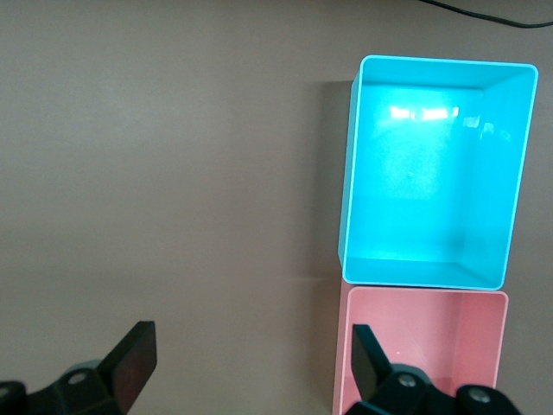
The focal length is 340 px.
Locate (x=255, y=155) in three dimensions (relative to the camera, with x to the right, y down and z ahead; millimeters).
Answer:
(-39, -90, 565)

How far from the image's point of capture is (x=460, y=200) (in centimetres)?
57.6

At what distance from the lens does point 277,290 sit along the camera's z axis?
1.971 ft

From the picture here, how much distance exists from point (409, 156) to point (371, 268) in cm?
20.1

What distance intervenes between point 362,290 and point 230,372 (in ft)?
0.956

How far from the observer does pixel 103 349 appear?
0.621 m

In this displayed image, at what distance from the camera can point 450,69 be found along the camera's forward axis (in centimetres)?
47.1

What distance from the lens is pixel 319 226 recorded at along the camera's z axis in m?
0.583

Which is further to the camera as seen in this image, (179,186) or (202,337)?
(202,337)

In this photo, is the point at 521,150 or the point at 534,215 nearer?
the point at 521,150

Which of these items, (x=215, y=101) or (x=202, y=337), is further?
(x=202, y=337)

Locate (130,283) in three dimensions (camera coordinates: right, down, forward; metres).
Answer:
(-0.267, 0.134, 0.601)

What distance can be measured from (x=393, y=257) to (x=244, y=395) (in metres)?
0.382

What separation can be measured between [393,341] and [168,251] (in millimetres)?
440

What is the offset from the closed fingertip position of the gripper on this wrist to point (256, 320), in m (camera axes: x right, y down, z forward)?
(-0.030, 0.144, 0.446)

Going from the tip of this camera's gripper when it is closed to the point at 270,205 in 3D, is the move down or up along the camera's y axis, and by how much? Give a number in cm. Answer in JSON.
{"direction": "up", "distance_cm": 6.6}

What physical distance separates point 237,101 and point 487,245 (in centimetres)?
46.3

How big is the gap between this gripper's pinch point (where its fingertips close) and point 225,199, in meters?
0.428

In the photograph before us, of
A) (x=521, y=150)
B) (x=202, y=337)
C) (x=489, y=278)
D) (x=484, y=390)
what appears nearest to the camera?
(x=484, y=390)

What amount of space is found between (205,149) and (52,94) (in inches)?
10.61

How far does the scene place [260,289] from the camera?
601 millimetres

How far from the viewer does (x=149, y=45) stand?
539mm

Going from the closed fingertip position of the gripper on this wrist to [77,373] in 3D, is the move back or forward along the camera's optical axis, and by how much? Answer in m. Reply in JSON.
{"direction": "back", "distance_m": 0.056}

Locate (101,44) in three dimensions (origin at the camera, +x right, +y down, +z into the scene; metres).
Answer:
(-0.289, -0.268, 0.540)

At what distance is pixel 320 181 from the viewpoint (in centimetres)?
57.1

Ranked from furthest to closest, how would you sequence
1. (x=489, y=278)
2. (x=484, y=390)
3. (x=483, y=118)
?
(x=483, y=118) > (x=489, y=278) > (x=484, y=390)

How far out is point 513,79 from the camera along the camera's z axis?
0.486 meters
